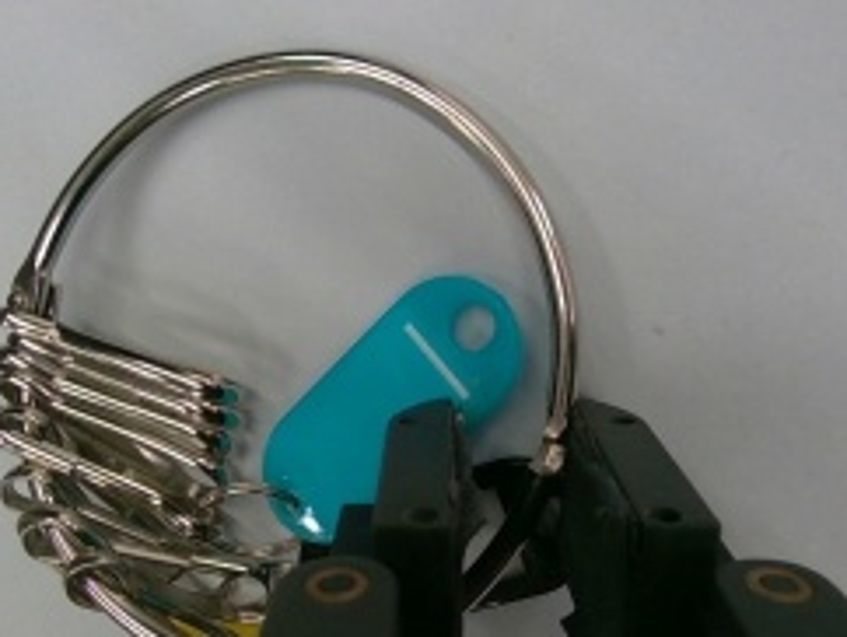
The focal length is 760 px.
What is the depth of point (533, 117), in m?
0.105
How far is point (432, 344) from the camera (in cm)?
11.0
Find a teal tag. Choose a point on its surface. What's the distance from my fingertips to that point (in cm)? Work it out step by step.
Where the fingertips would meet: at (507, 463), depth ≈ 11.2 cm
Teal tag: at (439, 348), depth ≈ 10.9 cm
Forward = object depth − fingertip depth = 10.9 − 11.2 = -0.3 cm
Right of the fingertips ≈ -1.0 cm
Down from the fingertips ≈ -1.7 cm
Total distance = √(forward² + right² + down²) = √((-0.3)² + (-1.0)² + (-1.7)²) = 2.0 cm
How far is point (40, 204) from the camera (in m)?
0.127
